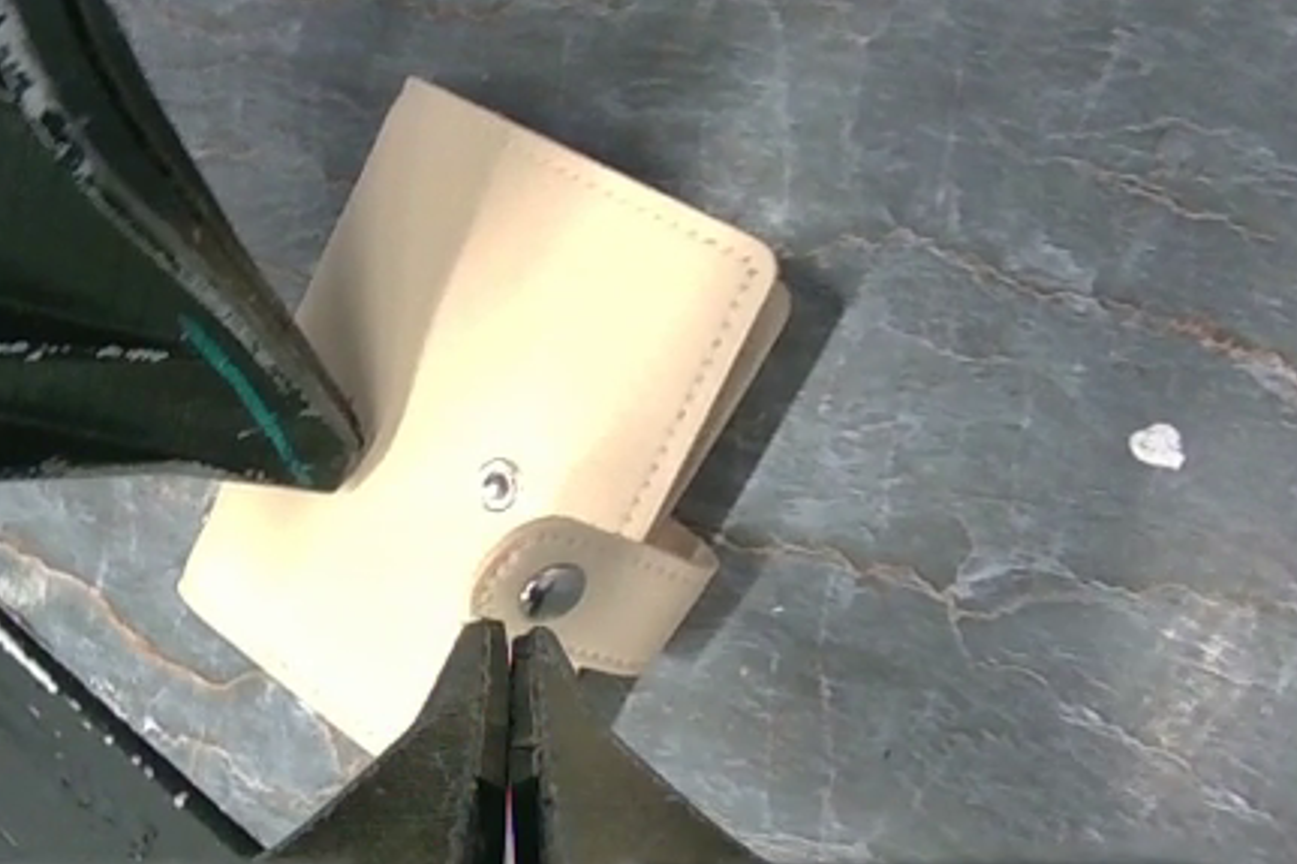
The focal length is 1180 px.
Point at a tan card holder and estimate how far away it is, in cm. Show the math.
Position in the image: (540, 329)
Endpoints: (365, 744), (626, 179)
Span in pixels = √((626 - 365)² + (744 - 179)²) = 622 px
Real span ≈ 10.3 cm
Depth = focal length · real span / span in pixels = 1180 · 10.3 / 622 = 19.5 cm
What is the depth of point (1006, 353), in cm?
17.5
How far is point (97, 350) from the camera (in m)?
0.17
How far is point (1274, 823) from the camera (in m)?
0.16
